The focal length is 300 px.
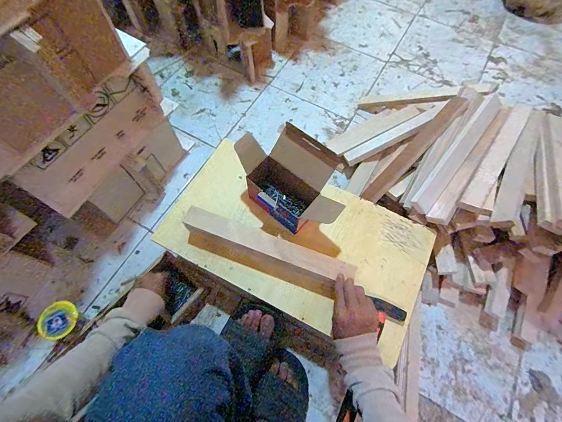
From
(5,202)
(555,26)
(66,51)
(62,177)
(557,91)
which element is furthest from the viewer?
(555,26)

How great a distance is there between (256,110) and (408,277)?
0.654 m

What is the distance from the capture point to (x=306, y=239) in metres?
0.632

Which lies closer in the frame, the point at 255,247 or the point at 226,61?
the point at 255,247

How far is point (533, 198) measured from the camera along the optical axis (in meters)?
0.575

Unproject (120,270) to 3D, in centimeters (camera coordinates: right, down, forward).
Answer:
(-39.4, 14.6, 73.4)

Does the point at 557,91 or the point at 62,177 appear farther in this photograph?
the point at 557,91

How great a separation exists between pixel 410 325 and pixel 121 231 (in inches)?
28.90

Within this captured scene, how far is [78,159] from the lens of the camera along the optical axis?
0.628m

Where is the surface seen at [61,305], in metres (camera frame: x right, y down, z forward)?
(-0.455, 0.196, 0.622)

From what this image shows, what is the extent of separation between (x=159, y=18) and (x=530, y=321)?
130.4 cm

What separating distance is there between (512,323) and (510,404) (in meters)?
0.163

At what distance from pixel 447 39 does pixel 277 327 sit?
45.07 inches

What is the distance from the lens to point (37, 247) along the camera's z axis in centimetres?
64.5

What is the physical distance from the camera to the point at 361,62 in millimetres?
1020

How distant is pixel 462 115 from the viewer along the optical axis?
696mm

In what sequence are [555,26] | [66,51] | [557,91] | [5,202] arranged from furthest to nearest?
[555,26] → [557,91] → [5,202] → [66,51]

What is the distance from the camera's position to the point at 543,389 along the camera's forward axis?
629mm

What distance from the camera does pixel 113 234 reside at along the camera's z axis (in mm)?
758

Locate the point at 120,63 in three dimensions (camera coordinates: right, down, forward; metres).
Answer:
(-0.313, -0.287, 0.583)

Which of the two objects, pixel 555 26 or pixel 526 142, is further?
pixel 555 26

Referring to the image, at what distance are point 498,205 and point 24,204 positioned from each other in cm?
92.2

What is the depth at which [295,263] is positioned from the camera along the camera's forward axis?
55.1cm
